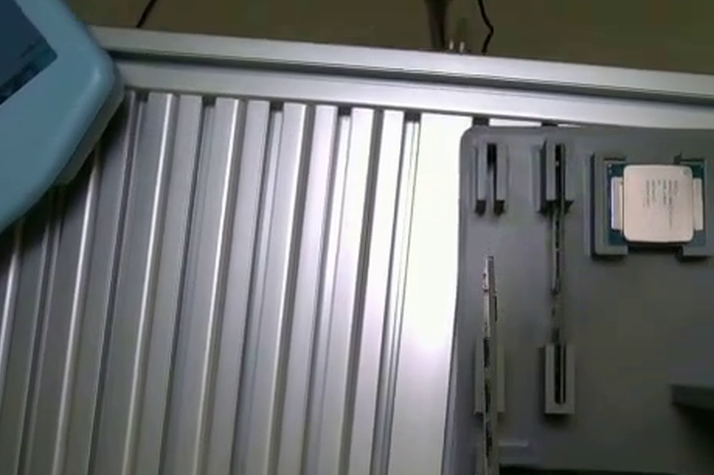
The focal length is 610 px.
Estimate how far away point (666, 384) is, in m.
0.330
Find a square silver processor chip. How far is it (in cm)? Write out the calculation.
Location: (658, 213)
Endpoints: (620, 204), (700, 204)
Apparent size = 700 - 620 = 80 px
Real size ≈ 4.4 cm
Distance = focal length × real size / apparent size = 610 × 4.4 / 80 = 33.5 cm
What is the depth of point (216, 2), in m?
1.220
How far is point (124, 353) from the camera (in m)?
0.343
